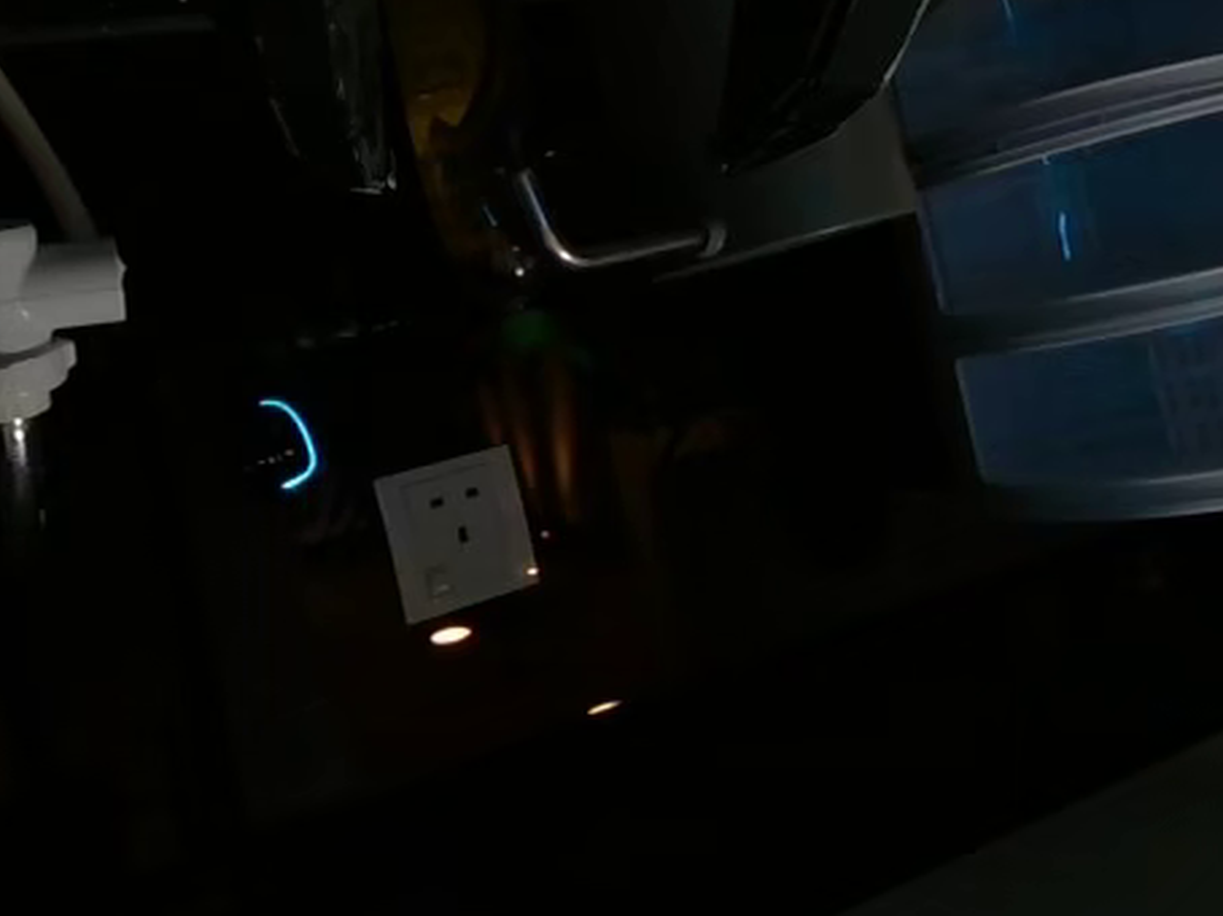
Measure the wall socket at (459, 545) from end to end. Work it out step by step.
Actual size ≈ 7.9 cm
Opposite edges: (440, 463), (473, 602)
Apparent size = sqrt((473 - 440)^2 + (602 - 463)^2) = 143 px
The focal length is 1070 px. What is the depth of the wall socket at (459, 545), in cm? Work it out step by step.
Distance = focal length * actual size / apparent size = 1070 * 7.9 / 143 = 59.1 cm
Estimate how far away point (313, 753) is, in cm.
55.2
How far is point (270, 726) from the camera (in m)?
0.547
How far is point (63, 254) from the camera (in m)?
0.336
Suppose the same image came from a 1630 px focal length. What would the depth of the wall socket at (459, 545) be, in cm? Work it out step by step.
Distance = focal length * actual size / apparent size = 1630 * 7.9 / 143 = 90.0 cm
